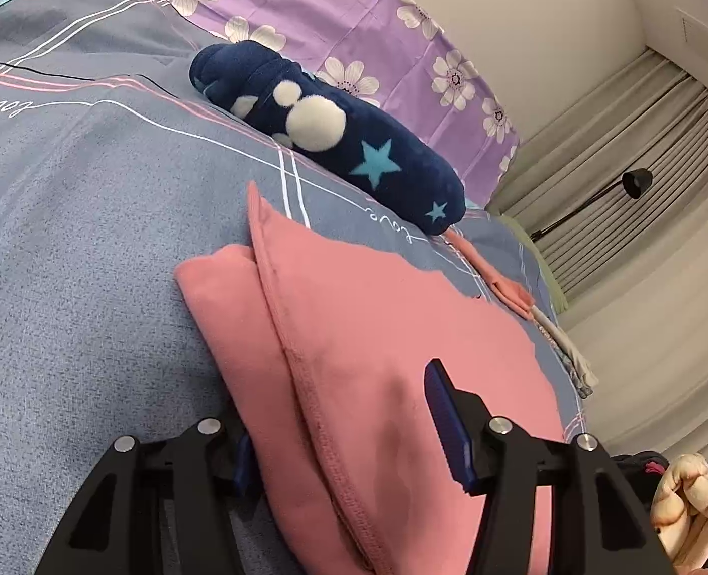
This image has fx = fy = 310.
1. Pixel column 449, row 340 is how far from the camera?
About 20.8 cm from the camera.
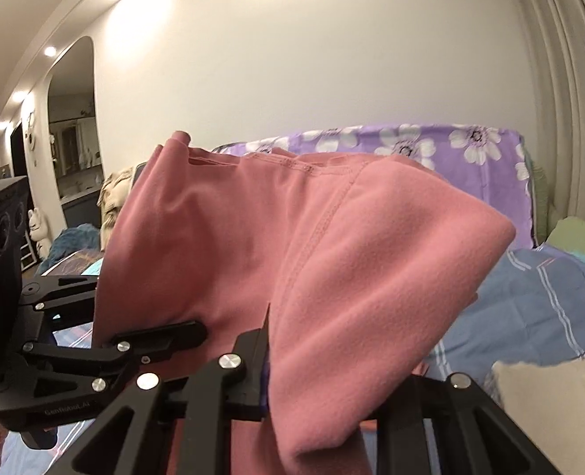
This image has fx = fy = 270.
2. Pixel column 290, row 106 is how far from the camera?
About 114.1 cm from the camera.
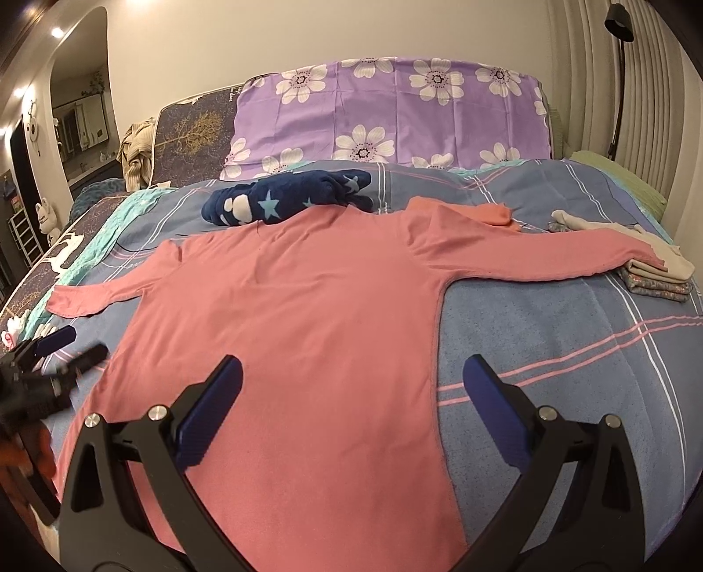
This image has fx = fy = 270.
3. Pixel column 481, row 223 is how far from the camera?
About 36.9 cm from the camera.
